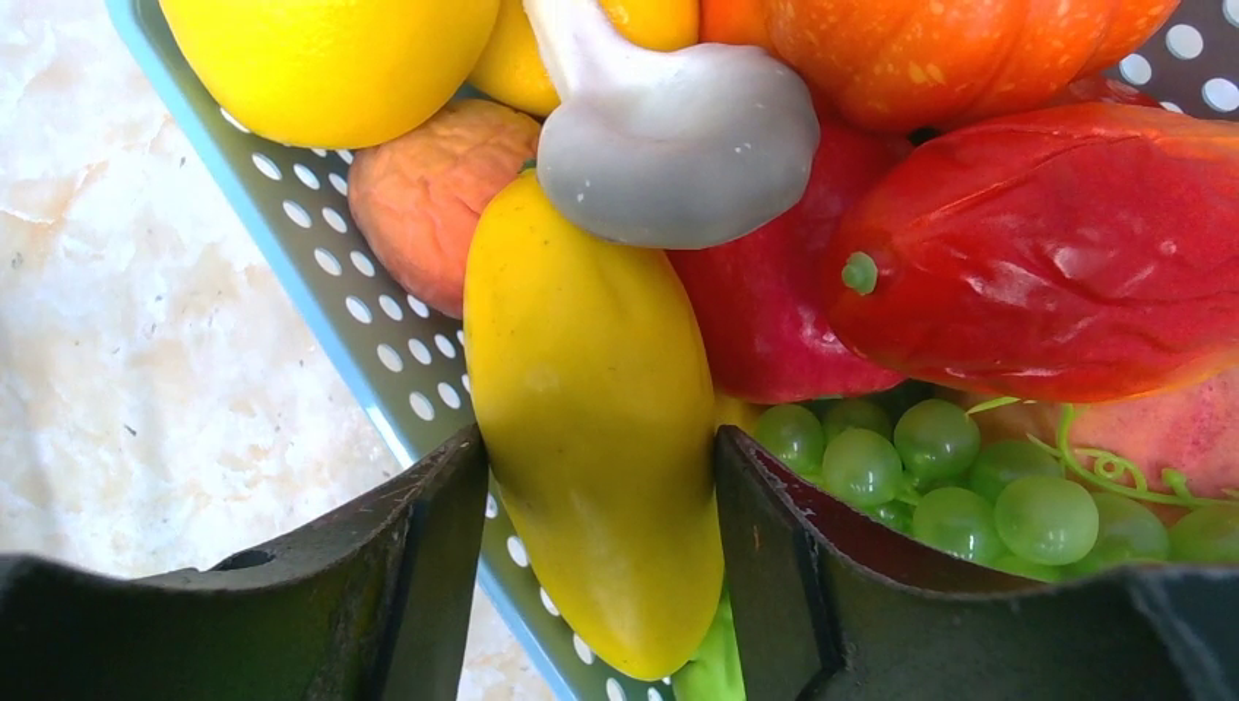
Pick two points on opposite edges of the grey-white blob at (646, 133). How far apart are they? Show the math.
True size ≈ 5.6 cm
Edges: (558, 108), (808, 180)
Size in pixels = √((808 - 558)² + (180 - 108)²) = 260 px
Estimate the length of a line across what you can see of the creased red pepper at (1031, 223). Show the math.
True size ≈ 4.8 cm
Edges: (1031, 111), (1031, 399)
Size in pixels = 399 - 111 = 288 px
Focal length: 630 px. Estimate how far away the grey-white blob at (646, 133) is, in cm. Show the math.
Distance = focal length · true size / size in pixels = 630 · 5.6 / 260 = 13.6 cm
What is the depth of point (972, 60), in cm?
10.6
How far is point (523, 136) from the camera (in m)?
0.167
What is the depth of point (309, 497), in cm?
24.7
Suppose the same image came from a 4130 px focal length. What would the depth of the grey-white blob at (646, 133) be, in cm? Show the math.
Distance = focal length · true size / size in pixels = 4130 · 5.6 / 260 = 89.0 cm
